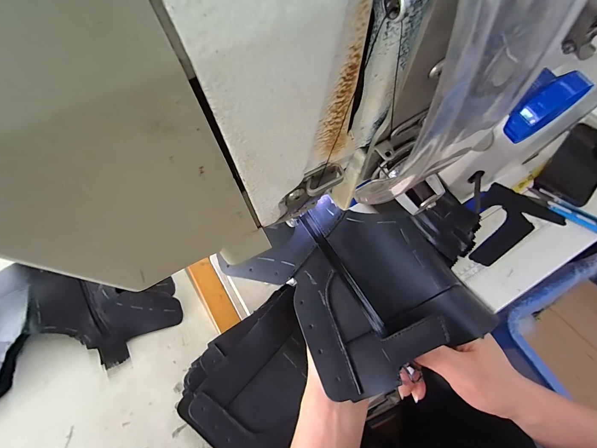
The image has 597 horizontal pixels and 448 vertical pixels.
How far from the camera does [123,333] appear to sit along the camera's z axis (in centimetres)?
42.5

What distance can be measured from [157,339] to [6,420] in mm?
204

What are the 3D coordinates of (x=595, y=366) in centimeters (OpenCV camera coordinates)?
(66.9, 32.2, 63.3)

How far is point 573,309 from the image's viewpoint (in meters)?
0.666

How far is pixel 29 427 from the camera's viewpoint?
15.26 inches

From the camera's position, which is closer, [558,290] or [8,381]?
[8,381]

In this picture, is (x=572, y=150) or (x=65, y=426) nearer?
(x=65, y=426)

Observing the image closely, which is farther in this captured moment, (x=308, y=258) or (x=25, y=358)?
(x=25, y=358)

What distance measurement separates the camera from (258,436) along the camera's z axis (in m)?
0.331

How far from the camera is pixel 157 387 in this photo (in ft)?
1.291

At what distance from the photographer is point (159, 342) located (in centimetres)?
42.3

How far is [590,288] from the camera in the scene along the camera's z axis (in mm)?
660

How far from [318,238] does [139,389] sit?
33.4cm

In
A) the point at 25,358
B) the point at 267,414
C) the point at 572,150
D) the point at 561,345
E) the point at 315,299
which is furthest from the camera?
the point at 561,345

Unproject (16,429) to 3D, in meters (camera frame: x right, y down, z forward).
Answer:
(-0.358, 0.263, 0.388)

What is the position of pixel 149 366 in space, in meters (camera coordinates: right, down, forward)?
(-0.201, 0.196, 0.409)

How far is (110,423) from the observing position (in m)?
0.379

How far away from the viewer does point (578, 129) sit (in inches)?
19.68

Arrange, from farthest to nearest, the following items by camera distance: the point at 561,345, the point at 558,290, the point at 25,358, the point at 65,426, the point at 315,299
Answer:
1. the point at 561,345
2. the point at 558,290
3. the point at 25,358
4. the point at 65,426
5. the point at 315,299

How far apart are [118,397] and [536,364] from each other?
672mm

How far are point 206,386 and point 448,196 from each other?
0.424m

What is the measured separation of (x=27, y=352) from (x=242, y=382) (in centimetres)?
32.8

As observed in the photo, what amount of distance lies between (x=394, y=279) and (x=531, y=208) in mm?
345
